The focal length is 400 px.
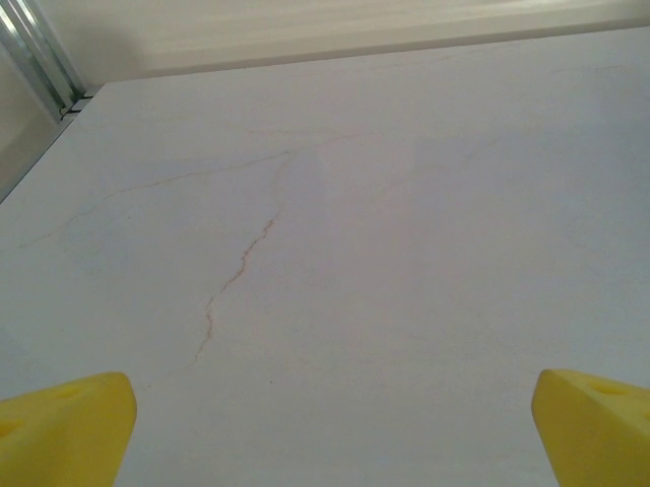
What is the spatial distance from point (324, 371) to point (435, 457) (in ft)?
0.175

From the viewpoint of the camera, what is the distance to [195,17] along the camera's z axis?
1.298 ft

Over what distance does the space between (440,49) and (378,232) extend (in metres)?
0.251

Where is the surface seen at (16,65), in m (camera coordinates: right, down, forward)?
(-0.308, -0.177, 0.395)

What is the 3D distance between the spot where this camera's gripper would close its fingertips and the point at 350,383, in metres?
0.077

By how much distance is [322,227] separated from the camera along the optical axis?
0.231 m

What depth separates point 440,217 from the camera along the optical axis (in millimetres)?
226

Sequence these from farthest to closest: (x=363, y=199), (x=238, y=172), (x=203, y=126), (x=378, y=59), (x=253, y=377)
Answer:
(x=378, y=59) > (x=203, y=126) > (x=238, y=172) > (x=363, y=199) > (x=253, y=377)

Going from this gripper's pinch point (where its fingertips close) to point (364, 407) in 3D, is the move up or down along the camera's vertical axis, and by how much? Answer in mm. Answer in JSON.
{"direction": "down", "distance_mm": 31}

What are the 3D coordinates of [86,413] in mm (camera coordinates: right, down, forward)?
(-47, 34, 78)

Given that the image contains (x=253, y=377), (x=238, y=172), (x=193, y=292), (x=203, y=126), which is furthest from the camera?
(x=203, y=126)

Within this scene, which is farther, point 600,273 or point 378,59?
point 378,59

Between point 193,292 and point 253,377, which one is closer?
point 253,377

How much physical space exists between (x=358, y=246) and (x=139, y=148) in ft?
0.686

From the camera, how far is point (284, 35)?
40.6 centimetres

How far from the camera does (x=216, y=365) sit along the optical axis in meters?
0.179

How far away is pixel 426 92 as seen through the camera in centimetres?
32.5

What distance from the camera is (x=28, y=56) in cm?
40.2

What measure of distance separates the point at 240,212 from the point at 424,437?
0.536ft

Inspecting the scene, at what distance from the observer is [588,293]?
0.181 m

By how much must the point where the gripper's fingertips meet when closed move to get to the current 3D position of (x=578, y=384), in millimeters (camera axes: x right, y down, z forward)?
(50, -6, -13)

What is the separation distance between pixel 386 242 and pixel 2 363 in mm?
201

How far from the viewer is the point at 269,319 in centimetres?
19.3

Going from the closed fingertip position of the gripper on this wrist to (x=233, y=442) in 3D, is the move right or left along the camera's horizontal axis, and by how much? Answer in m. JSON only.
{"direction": "left", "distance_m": 0.038}

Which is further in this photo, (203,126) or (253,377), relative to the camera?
(203,126)

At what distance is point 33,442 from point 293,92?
1.092 feet

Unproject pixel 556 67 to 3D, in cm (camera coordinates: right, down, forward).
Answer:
(19.2, -14.6, 32.9)
